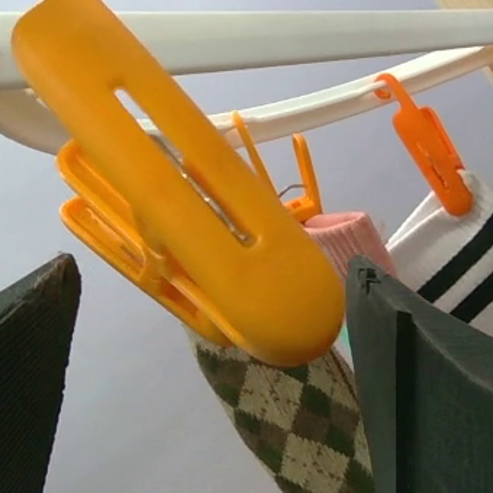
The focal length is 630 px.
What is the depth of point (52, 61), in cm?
12.1
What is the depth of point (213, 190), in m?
0.125
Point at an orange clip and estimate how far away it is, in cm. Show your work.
Location: (418, 125)
Opposite edges: (387, 74), (468, 209)
Apparent size = sqrt((468 - 387)^2 + (209 - 74)^2) = 157 px
True size ≈ 6.7 cm
Distance from the camera = focal length * true size / apparent size = 630 * 6.7 / 157 = 26.9 cm
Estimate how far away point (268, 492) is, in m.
0.683
